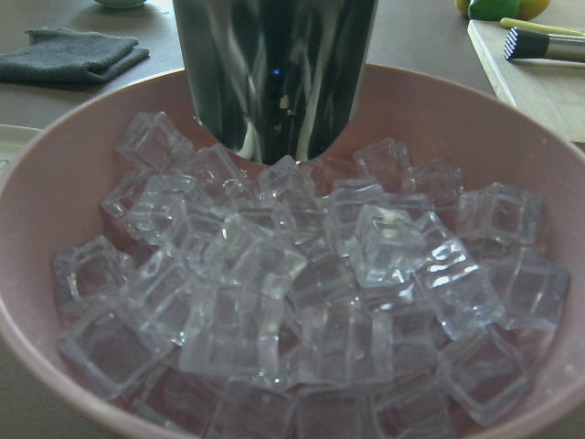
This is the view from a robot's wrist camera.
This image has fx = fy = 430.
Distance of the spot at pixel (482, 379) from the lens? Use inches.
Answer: The spot at pixel (482, 379) sits about 4 in away.
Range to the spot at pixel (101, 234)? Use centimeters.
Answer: It's roughly 18 cm from the lens.
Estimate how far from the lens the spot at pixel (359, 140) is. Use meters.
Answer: Around 0.23 m.
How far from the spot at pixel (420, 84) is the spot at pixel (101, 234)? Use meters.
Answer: Around 0.16 m, point to point.
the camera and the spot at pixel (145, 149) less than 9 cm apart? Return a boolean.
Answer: false
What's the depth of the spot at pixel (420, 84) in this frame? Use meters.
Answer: The spot at pixel (420, 84) sits about 0.21 m away.
